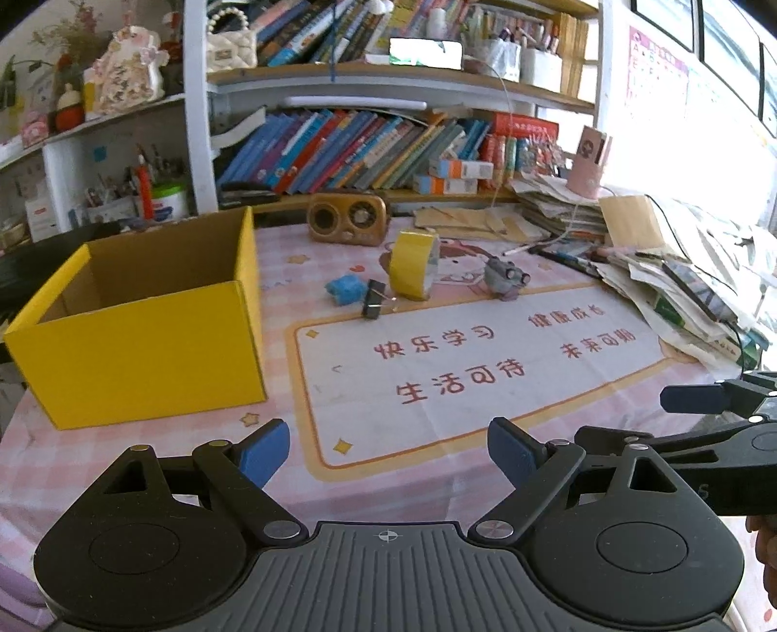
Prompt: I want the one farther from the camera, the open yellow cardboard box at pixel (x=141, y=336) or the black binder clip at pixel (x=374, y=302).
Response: The black binder clip.

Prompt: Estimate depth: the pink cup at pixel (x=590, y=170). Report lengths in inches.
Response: 25.3 inches.

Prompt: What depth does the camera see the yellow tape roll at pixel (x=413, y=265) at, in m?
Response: 0.406 meters.

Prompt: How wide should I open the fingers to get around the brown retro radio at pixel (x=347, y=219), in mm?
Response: 86 millimeters.

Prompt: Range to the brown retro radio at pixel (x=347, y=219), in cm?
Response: 56.6 centimeters.

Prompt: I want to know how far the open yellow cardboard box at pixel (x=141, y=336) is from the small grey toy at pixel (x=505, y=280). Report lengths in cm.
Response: 39.6 centimeters.

